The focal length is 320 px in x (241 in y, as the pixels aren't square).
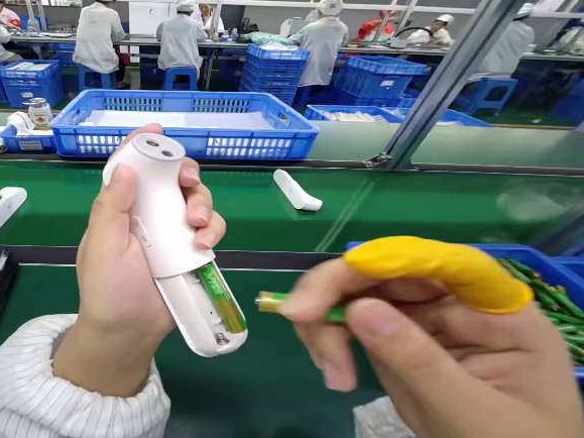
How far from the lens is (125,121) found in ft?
2.848

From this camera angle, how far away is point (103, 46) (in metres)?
2.288

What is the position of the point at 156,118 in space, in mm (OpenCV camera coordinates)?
(-403, -415, 892)

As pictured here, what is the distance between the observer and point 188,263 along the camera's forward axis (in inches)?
6.01

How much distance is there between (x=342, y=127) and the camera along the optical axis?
1851 mm

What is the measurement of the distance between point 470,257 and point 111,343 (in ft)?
0.477

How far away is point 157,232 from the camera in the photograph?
14.7 cm

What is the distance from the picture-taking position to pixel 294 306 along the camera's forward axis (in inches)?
5.25

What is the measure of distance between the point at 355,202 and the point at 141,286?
2.834ft

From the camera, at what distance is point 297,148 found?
770 mm

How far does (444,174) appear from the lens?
1052mm

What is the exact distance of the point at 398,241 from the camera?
0.430 ft

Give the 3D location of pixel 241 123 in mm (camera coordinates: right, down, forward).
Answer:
(-144, -410, 1012)

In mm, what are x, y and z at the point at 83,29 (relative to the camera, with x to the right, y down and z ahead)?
(-1833, -2373, 2196)
